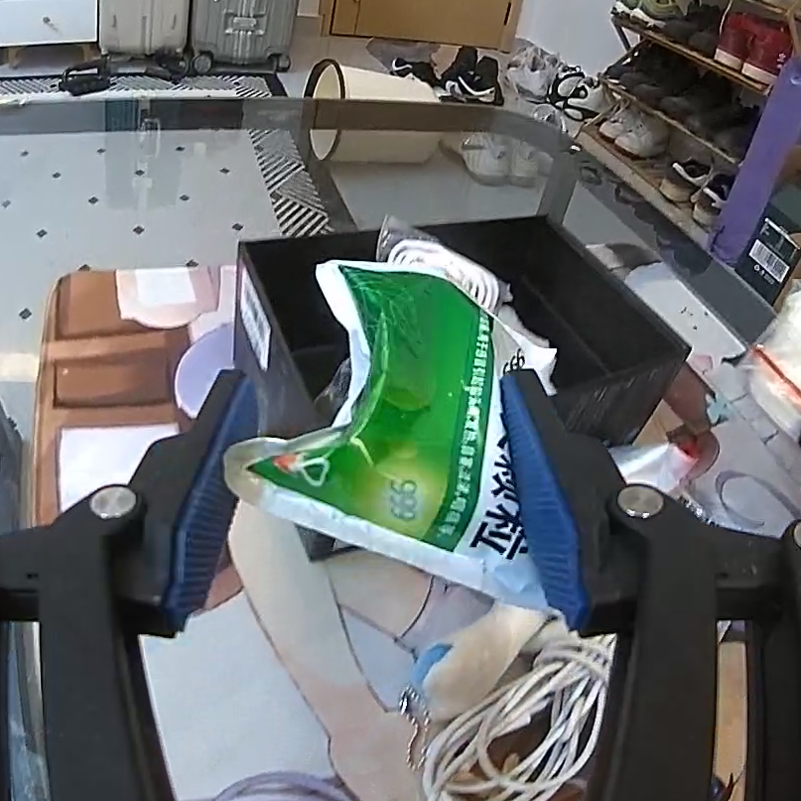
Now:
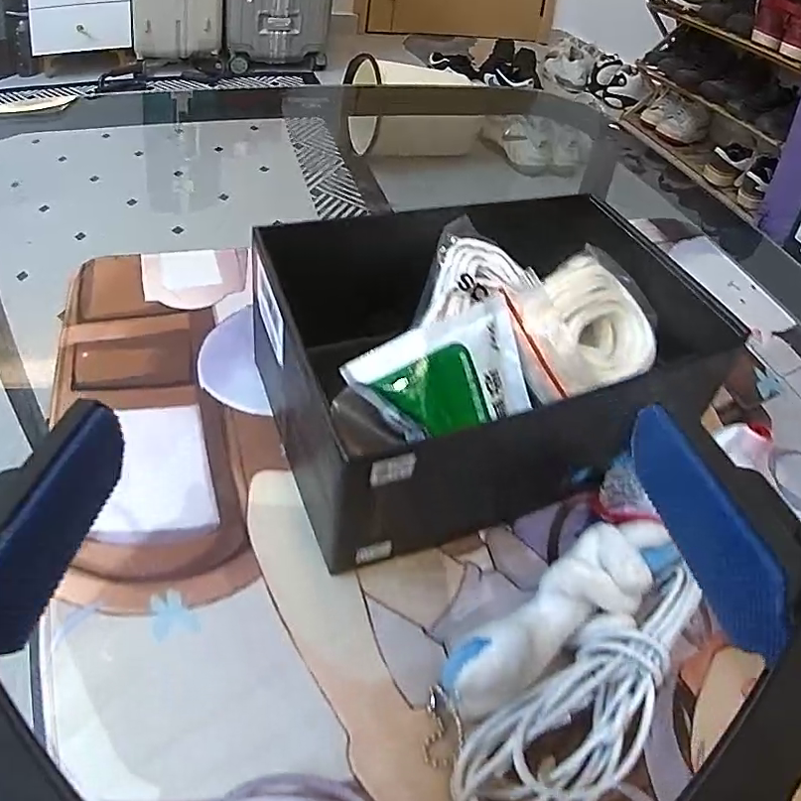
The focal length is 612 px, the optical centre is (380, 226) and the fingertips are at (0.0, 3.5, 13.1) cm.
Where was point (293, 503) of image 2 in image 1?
[272, 519]
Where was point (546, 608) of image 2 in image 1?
[504, 617]
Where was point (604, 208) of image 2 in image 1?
[562, 233]
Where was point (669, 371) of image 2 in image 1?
[613, 385]
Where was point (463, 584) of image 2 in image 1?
[429, 595]
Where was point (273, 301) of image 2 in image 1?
[259, 309]
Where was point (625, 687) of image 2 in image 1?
[579, 690]
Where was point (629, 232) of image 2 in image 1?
[586, 258]
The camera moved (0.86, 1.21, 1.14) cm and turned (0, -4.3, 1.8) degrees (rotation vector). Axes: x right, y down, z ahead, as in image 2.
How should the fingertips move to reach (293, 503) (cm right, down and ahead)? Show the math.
Match in image 1: (272, 519)
Lens distortion: too large to triangulate
Depth by eye: about 21.6 cm
Right of the camera: about -3.3 cm
Down from the camera: about 10.6 cm
From the fingertips = (right, down, depth) - fingertips = (-3.3, 10.6, 21.6) - (0.0, 3.5, 13.1) = (-3.3, 7.1, 8.5) cm
Would closing now pinch that exact spot? no
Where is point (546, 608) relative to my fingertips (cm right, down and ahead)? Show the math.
Match in image 1: (504, 617)
Lens distortion: too large to triangulate
Depth by eye: about 15.9 cm
Right of the camera: about 5.2 cm
Down from the camera: about 12.0 cm
From the fingertips = (right, down, depth) - fingertips = (5.2, 12.0, 15.9) - (0.0, 3.5, 13.1) = (5.2, 8.5, 2.8) cm
Would closing now pinch that exact spot? no
